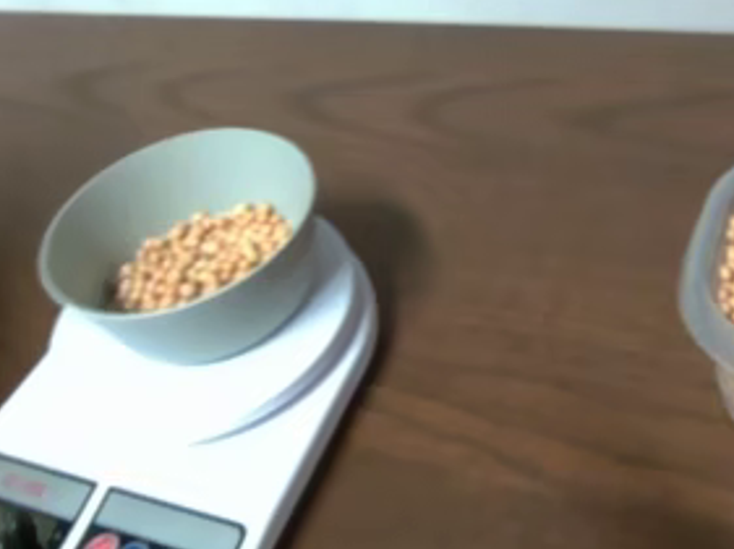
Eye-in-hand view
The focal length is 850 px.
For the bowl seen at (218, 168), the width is 0.120 m.
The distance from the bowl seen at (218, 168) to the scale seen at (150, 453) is 0.138 m.
